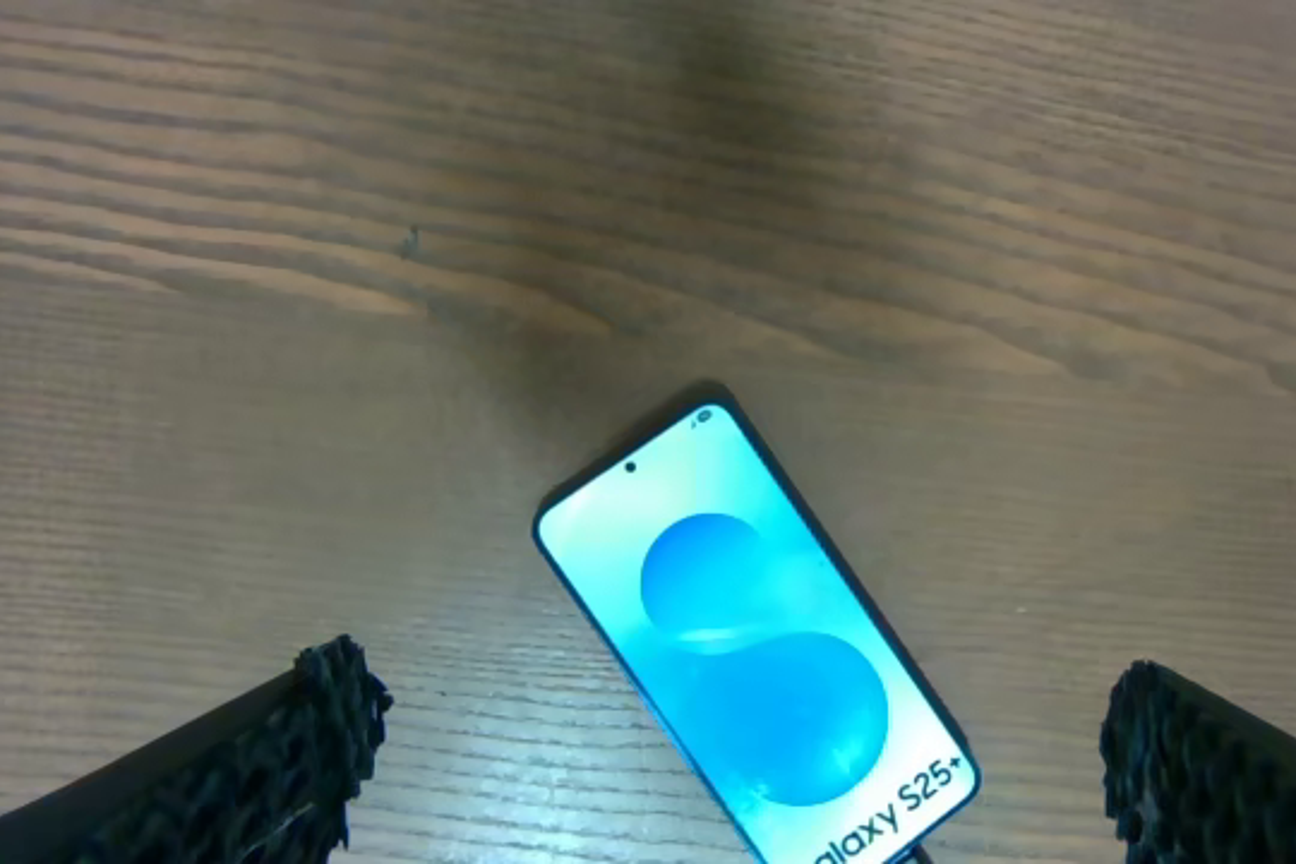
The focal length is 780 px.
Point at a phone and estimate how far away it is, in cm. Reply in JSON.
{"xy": [690, 550], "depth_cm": 24.6}
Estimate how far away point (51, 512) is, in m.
0.233
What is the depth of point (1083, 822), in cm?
26.6
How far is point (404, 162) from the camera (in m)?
0.252
